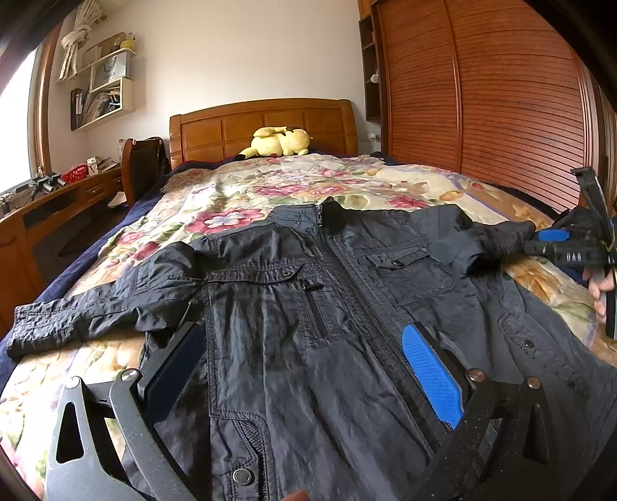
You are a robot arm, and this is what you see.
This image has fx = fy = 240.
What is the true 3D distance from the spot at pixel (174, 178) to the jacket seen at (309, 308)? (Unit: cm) ~133.9 cm
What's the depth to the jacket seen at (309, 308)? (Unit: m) It's roughly 0.273 m from the lens.
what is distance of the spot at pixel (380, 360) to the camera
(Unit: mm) I'd estimate 194 mm.
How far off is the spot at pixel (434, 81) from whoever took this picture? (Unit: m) I'd estimate 0.820 m.
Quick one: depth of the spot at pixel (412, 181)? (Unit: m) About 0.783 m from the camera.
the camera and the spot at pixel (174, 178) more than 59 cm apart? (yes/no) yes
